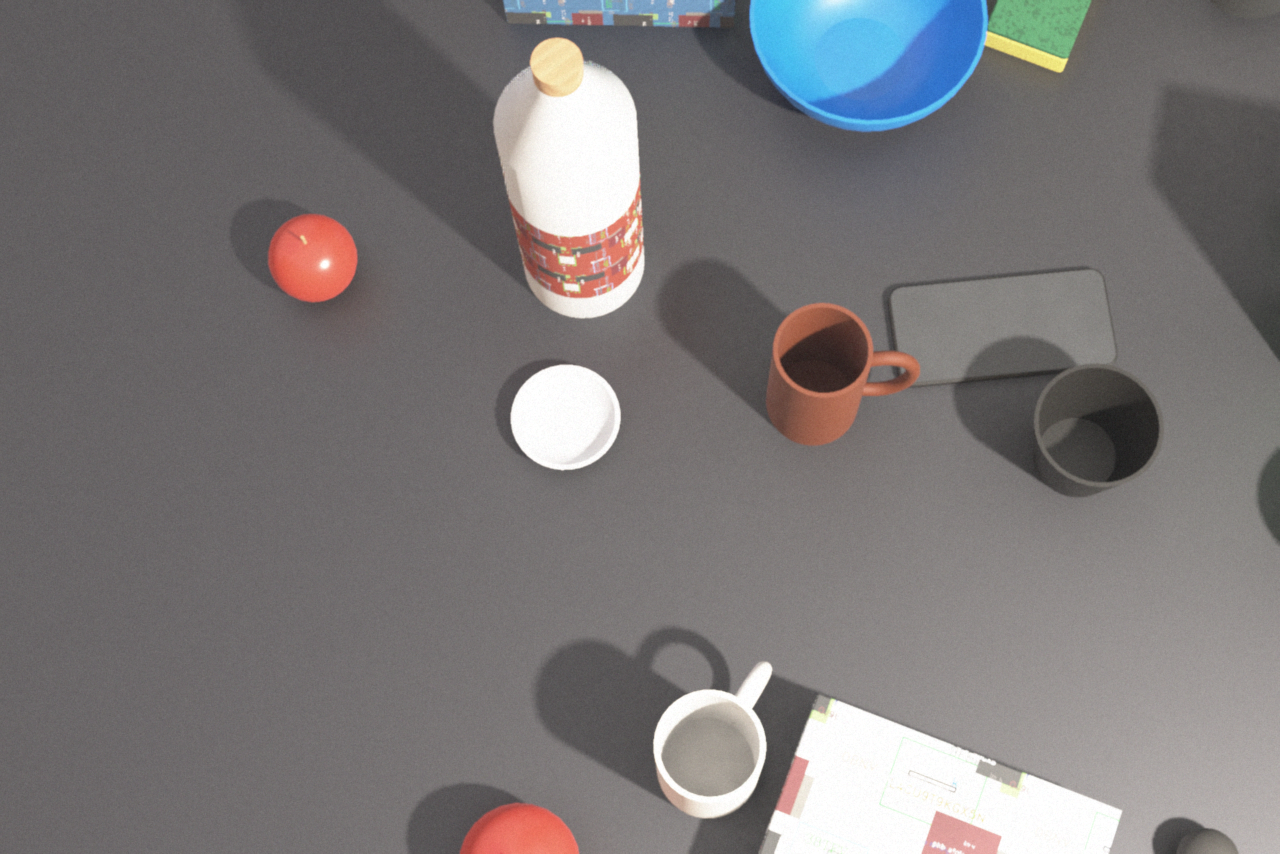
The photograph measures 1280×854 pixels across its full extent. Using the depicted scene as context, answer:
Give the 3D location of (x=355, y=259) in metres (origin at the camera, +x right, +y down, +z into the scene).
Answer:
(-0.204, -0.120, 1.352)

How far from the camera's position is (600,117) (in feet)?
3.68

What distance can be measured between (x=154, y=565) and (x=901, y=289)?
56.6 cm

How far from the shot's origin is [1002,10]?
55.19 inches

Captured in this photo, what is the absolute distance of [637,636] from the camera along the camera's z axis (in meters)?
1.30

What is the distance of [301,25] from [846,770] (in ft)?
2.28

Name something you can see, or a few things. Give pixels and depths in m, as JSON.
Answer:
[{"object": "bottle", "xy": [572, 180], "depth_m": 1.142}, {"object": "mug", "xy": [712, 748], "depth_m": 1.274}]

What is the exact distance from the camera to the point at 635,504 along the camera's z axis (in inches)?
52.27

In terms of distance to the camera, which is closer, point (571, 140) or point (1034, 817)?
point (571, 140)

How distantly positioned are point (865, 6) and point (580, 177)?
391mm

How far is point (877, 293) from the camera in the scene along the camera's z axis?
136.9cm

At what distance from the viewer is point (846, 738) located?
4.001ft

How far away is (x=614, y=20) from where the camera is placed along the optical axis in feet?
4.68

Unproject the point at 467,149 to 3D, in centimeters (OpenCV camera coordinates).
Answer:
(-12.9, -20.7, 140.9)

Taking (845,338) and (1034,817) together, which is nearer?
(1034,817)

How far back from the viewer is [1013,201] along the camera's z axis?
1.39m

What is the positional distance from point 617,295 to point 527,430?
0.12 meters

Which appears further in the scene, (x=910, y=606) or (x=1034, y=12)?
(x=1034, y=12)
